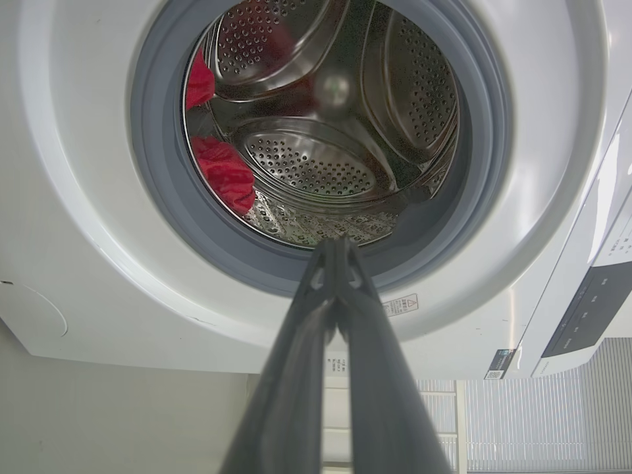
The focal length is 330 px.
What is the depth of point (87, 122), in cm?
29.7
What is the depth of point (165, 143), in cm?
31.8
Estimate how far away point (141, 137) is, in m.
0.302
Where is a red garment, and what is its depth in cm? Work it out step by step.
Location: (228, 175)
Opposite edges: (201, 138), (251, 206)
Size in pixels = √((251 − 201)² + (206 − 138)²) = 84 px
Actual size ≈ 12.6 cm
Depth = focal length × actual size ÷ size in pixels = 330 × 12.6 ÷ 84 = 49.5 cm
